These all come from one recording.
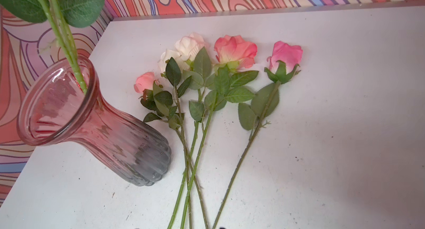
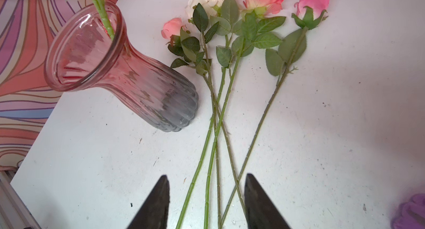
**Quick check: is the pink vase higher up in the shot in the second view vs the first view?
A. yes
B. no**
A

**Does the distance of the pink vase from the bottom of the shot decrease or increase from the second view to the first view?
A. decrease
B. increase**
A

